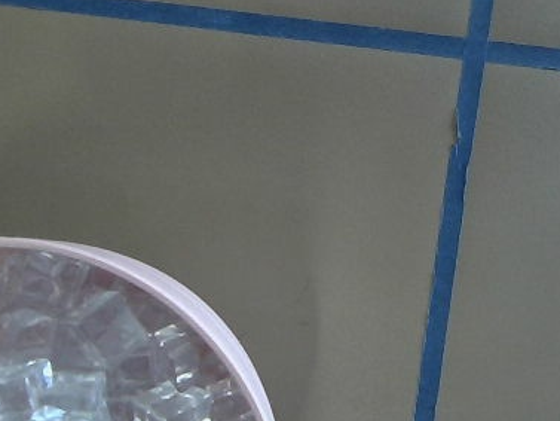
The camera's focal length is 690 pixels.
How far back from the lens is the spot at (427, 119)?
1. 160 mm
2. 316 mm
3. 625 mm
2
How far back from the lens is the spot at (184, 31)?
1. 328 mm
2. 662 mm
1
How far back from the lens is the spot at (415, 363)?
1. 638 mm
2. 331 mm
2
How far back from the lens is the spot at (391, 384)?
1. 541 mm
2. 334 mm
2
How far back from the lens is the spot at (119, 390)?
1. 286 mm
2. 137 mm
1
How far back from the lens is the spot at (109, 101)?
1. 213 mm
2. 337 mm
2
